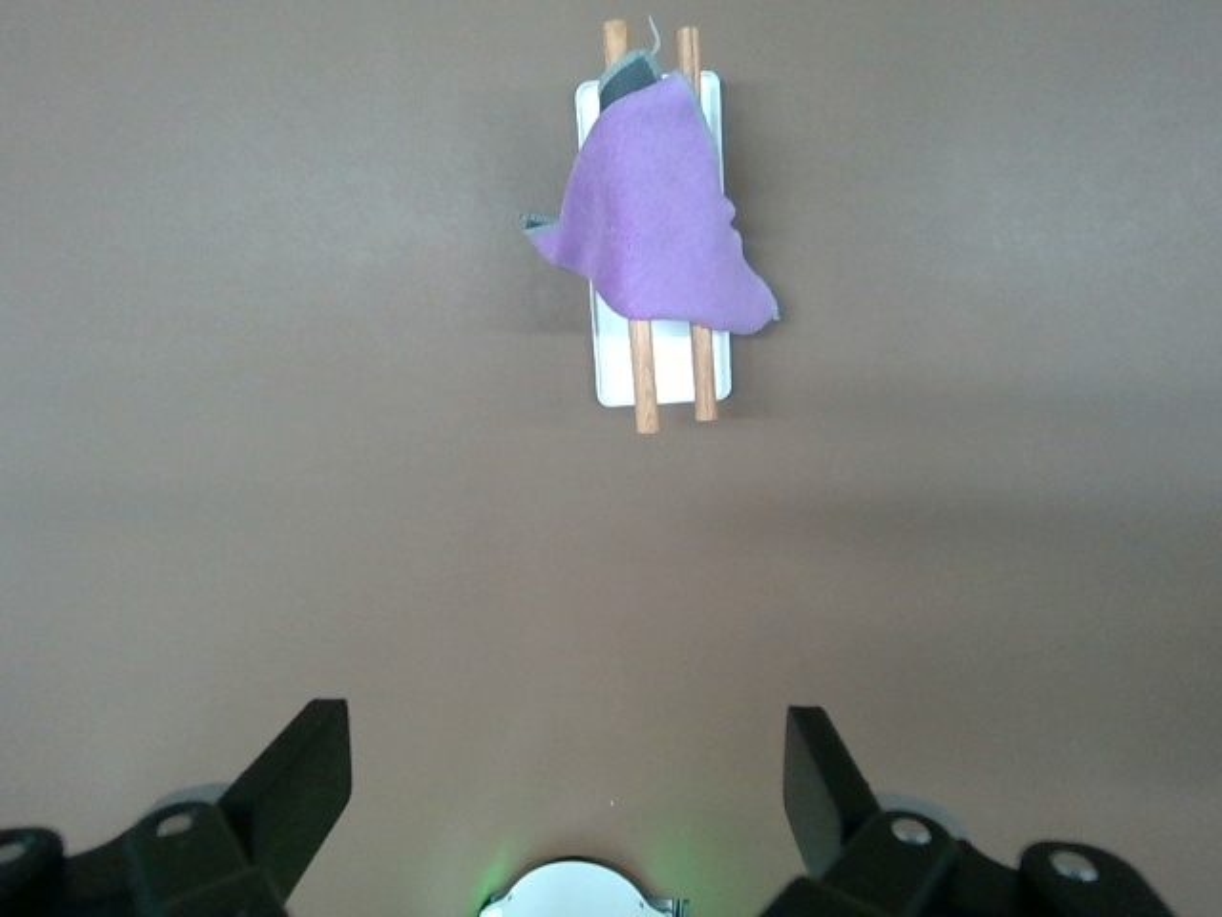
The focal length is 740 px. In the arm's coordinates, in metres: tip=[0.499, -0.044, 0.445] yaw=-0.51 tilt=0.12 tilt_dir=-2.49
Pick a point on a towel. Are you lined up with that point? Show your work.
Towel: at (652, 226)
Spot straight below the gripper: (630, 434)
Error right in the image ≈ 0.019 m
Error up in the image ≈ 0.148 m
Image right, in the arm's axes = (cos(yaw), sin(yaw)) = (cos(-0.51), sin(-0.51)) = (0.873, -0.488)
Image up, in the arm's axes = (-sin(yaw), cos(yaw)) = (0.488, 0.873)
Move = error right × image right + error up × image up = 0.019 × (0.873, -0.488) + 0.148 × (0.488, 0.873) = (0.089, 0.120) m
Goal = tip + move = (0.499, -0.044) + (0.089, 0.120) = (0.588, 0.076) m
Length of the move = √(0.089² + 0.120²) = 0.149 m
Lined up (within 0.02 m)? 0.149 ≥ 0.02, so no
